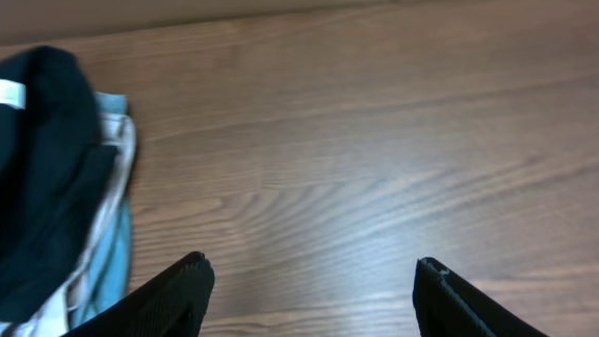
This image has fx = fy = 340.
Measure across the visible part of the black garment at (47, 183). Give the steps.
Physical size ≈ 21.5 cm
Edge pixels: (47, 47), (47, 296)
Size in pixels = 296 - 47 = 249 px
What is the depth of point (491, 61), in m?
0.443
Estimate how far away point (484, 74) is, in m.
0.436
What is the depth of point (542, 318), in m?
0.329
